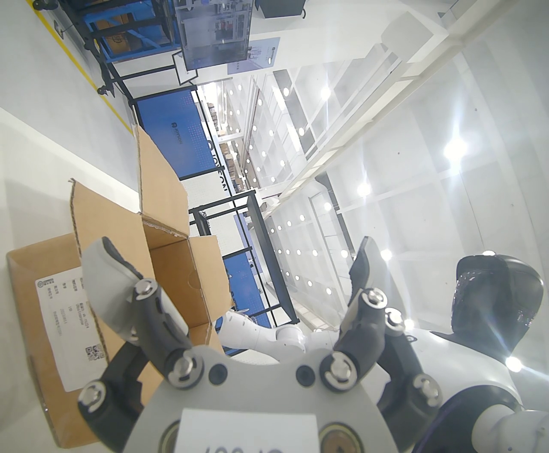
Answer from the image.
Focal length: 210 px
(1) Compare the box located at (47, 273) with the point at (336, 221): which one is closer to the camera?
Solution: The box located at (47, 273) is nearer the lens.
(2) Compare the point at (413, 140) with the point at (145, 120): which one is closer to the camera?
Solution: The point at (145, 120) is nearer the lens.
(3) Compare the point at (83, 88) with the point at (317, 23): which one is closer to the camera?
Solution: The point at (83, 88) is nearer the lens.
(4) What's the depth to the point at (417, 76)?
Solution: It's 3.86 m away.
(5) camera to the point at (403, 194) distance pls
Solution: I'd say 4.63 m.
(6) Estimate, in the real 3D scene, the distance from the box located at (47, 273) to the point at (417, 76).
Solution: Somewhere around 5.88 m.
